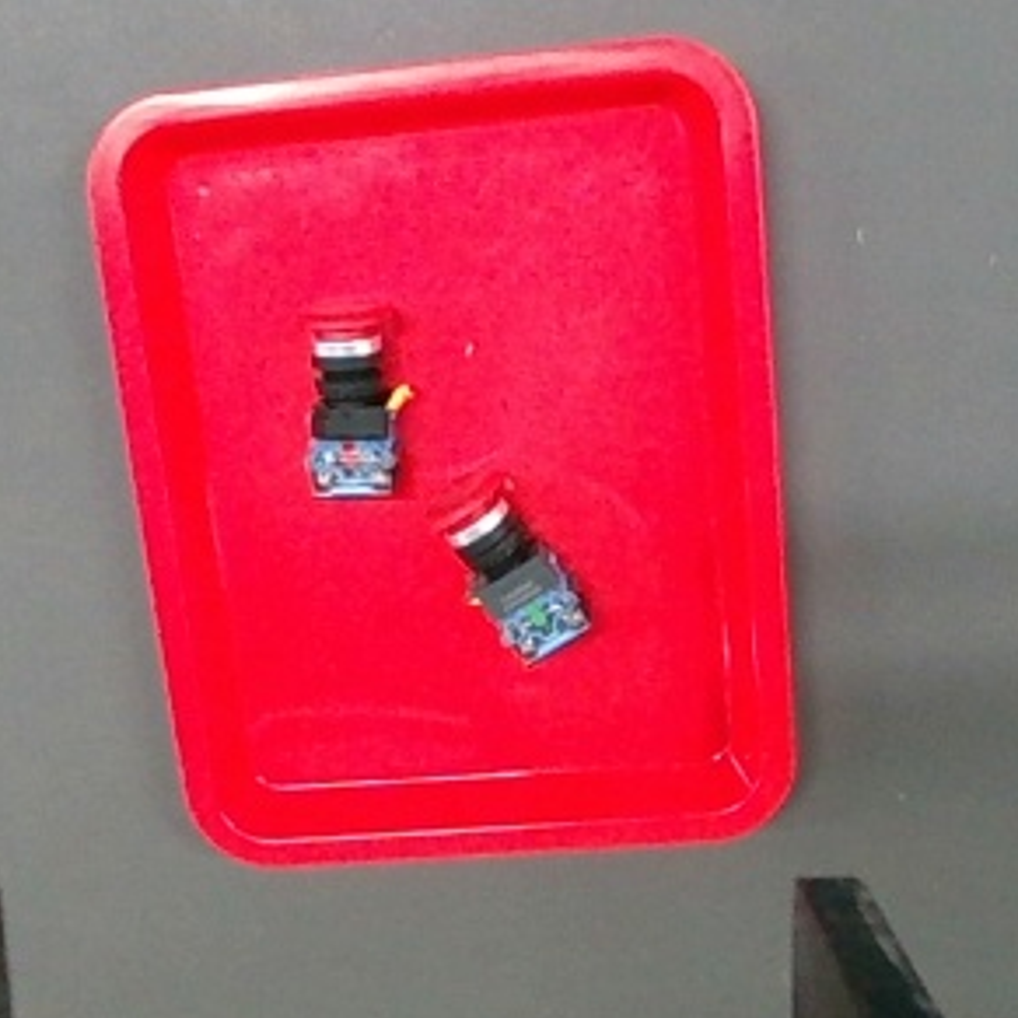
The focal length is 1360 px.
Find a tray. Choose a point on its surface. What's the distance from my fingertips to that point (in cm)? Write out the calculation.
Where the fingertips would meet: at (405, 972), depth ≈ 16.4 cm
Tray: at (148, 470), depth ≈ 57.1 cm
Forward = object depth - fingertip depth = 57.1 - 16.4 = 40.7 cm
Right of the fingertips ≈ -13.3 cm
Down from the fingertips ≈ -5.8 cm
Distance = √(forward² + right² + down²) = √(40.7² + (-13.3)² + (-5.8)²) = 43.2 cm
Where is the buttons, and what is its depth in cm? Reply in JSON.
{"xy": [351, 407], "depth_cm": 55.3}
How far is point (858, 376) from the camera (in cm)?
56.4
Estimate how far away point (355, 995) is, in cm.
64.1
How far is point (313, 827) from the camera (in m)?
0.602
